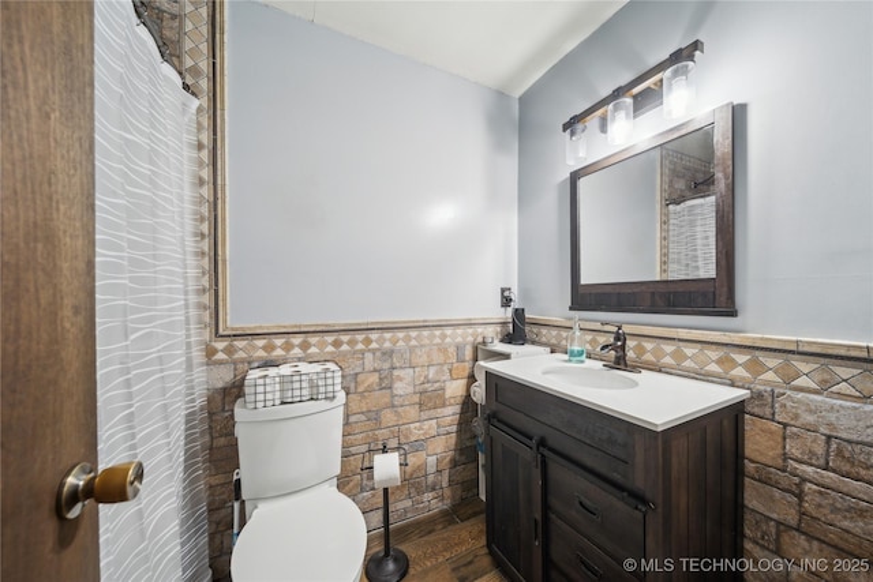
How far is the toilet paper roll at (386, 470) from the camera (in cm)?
145.4
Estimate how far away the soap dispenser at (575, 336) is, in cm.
161.4
